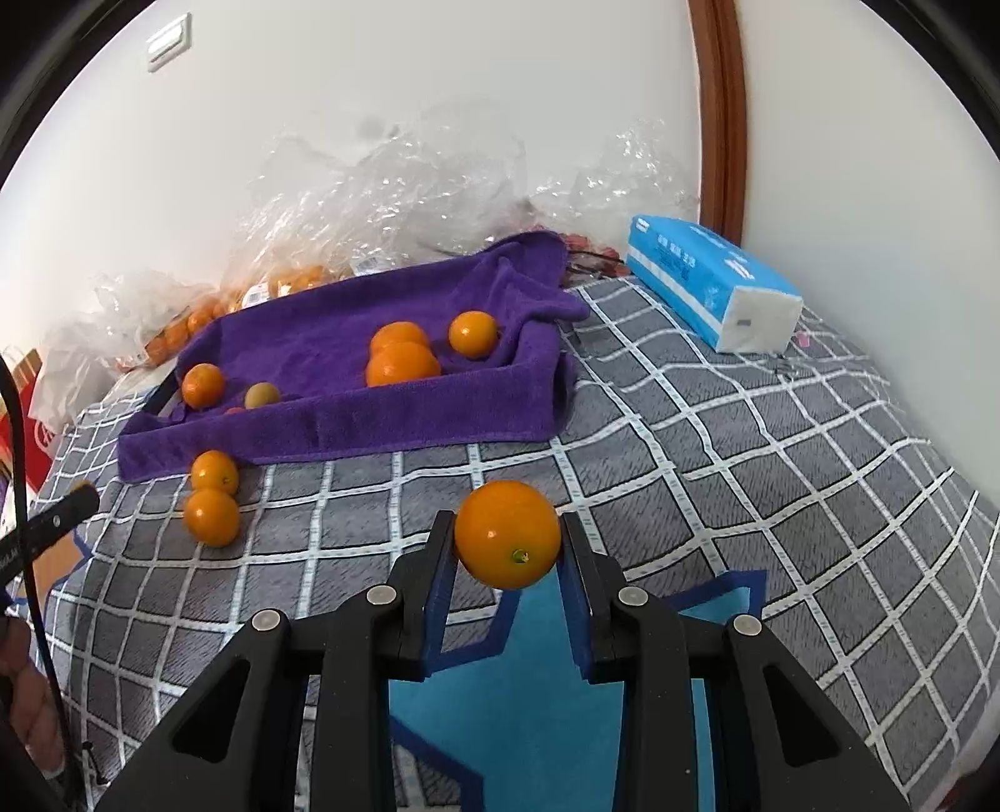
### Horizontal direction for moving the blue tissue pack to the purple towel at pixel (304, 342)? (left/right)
Left

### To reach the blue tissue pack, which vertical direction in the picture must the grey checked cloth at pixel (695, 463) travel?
Up

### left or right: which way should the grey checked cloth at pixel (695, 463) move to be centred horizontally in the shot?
Left

